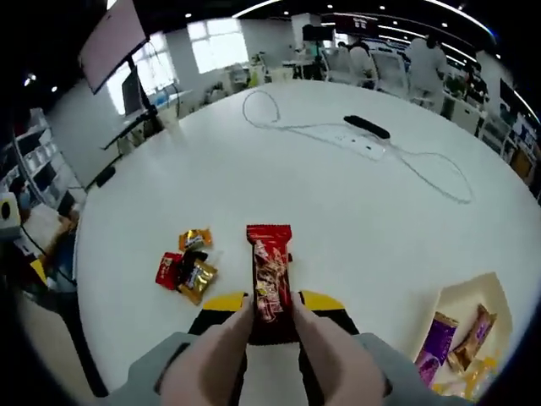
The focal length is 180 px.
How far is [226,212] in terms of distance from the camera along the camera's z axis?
22.5cm

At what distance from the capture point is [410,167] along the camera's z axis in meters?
0.230

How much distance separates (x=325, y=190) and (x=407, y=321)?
18.3 centimetres

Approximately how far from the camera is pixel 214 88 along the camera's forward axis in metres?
3.859

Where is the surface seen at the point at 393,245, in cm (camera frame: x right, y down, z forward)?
(12.8, 3.8, 15.8)

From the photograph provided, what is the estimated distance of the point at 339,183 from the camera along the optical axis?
0.228 meters

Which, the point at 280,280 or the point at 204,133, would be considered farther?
the point at 204,133

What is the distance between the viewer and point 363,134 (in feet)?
1.004

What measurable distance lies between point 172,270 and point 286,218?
14.2cm

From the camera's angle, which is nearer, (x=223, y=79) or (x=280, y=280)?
(x=280, y=280)

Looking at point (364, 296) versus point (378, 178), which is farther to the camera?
point (378, 178)

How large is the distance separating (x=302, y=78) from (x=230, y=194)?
3.711m

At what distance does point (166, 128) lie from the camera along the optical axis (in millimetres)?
559

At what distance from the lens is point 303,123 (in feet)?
1.200

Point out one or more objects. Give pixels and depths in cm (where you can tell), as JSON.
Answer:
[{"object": "red snack bar", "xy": [269, 275], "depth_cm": 11.8}, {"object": "tray", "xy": [473, 296]}]

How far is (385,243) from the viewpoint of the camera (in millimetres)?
162

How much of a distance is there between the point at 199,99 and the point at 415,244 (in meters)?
5.170

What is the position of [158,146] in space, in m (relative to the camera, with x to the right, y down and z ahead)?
(-0.366, -0.201, 0.460)
